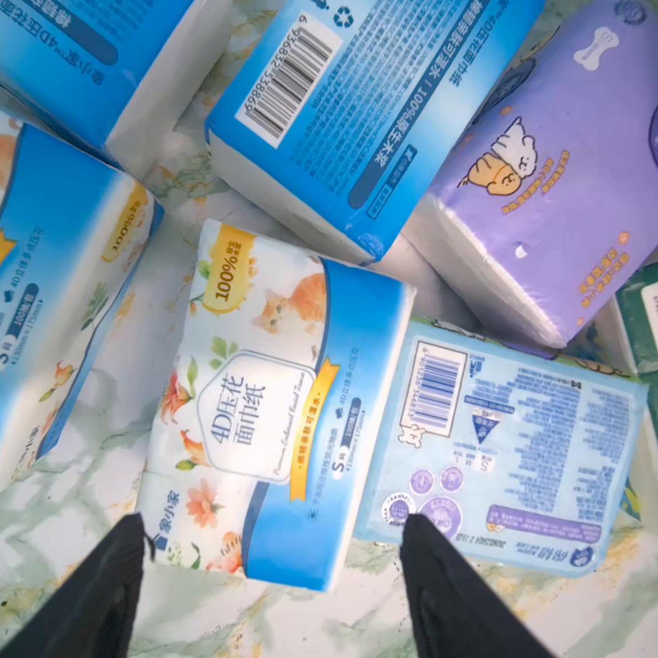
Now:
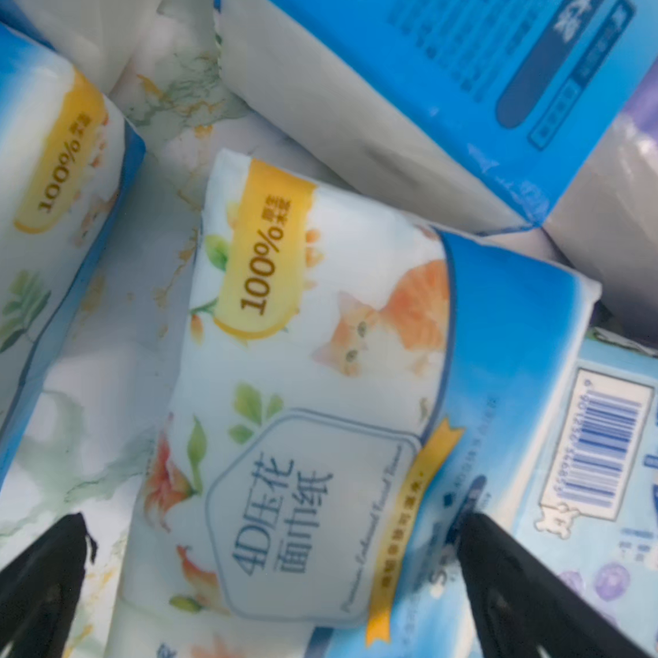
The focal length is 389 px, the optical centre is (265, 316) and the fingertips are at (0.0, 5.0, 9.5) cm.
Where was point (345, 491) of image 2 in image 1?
[272, 397]
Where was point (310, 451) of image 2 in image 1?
[252, 373]
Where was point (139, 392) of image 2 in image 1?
[154, 369]
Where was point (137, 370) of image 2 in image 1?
[153, 355]
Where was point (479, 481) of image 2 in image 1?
[356, 402]
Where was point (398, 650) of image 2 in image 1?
[310, 506]
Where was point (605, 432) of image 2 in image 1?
[438, 380]
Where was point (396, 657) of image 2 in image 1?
[309, 510]
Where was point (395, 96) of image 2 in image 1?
[296, 193]
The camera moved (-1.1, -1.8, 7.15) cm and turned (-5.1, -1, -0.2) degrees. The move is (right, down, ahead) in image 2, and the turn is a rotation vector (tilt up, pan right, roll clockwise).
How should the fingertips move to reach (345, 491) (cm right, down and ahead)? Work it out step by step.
In image 1: (272, 397)
Lens distortion: small
Without the rotation = (272, 397) rotated by (5.1, 1, 0.2) degrees = (278, 362)
Disparity in y = 362 - 491 = -129 px
Pixels from centre = 362 - 316 = 46 px
Depth = (focal length * move down - pixels from centre * move ahead) / disparity = (389 * (-1.8) - 46 * 7.15) / (-129) = (-700.2 - 328.9) / (-129) = -1029.1 / (-129) = 8.0 cm
Right of the camera ~ 1.7 cm
Down from the camera ~ 3.4 cm
Offset = (right, down, depth) - fingertips = (1.7, 3.4, 8.0) - (0.0, 5.0, 9.5) = (1.7, -1.6, -1.5) cm
Between the fingers? no
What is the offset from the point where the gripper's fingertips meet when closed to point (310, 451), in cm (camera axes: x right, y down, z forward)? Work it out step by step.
In image 1: (252, 373)
Lens distortion: small
Without the rotation = (252, 373) rotated by (5.1, 1, 0.2) degrees = (259, 338)
Disparity in y = 338 - 451 = -113 px
Pixels from centre = 338 - 316 = 22 px
Depth = (focal length * move down - pixels from centre * move ahead) / disparity = (389 * (-1.8) - 22 * 7.15) / (-113) = (-700.2 - 157.3) / (-113) = -857.5 / (-113) = 7.6 cm
Right of the camera = (x - centre x) * depth / focal length = (310 - 265) * 7.6 / 389 = 0.9 cm
Down from the camera = (y - centre y) * depth / focal length = (451 - 316) * 7.6 / 389 = 2.6 cm
Offset = (right, down, depth) - fingertips = (0.9, 2.6, 7.6) - (0.0, 5.0, 9.5) = (0.9, -2.4, -1.9) cm
Between the fingers? no
